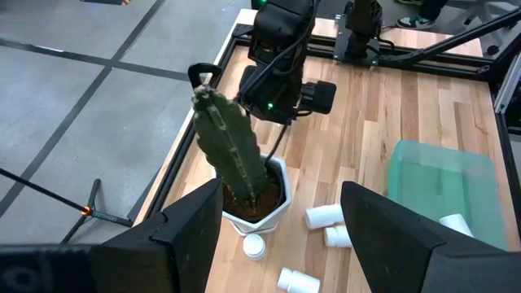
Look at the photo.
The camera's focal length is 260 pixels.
- Would a robot that believes the tall green cactus is further right than the white bottle located at (322, 216) in this view be mistaken?
- Yes.
- Under the rule 'ignore the white bottle located at (322, 216) unless it is the farther of it and the tall green cactus from the lens', is the white bottle located at (322, 216) ignored?
- No.
- Would a small leftward step of the gripper, as seen by the wrist camera, shrink its side-to-side gap to the tall green cactus?
- Yes.
- Would the tall green cactus need a longer hook than the white bottle located at (322, 216) to pull it in to the camera?
- No.
- Is the gripper's horizontal pixel coordinate larger or smaller than the white bottle located at (322, 216)'s, when x is measured from the right edge of the camera image?
- Larger.
